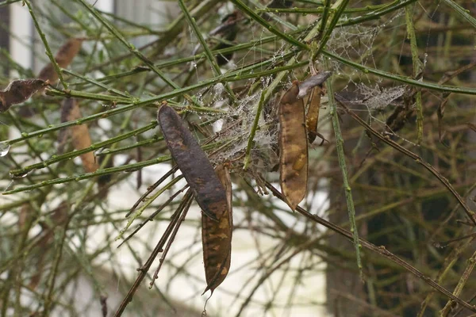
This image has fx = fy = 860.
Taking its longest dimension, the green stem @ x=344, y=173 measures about 6.4 cm.
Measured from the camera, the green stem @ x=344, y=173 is 26.6 cm away.
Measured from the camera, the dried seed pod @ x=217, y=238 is 27.0 cm away.
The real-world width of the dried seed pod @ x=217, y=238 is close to 0.9 cm.
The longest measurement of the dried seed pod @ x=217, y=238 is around 4.0 cm.
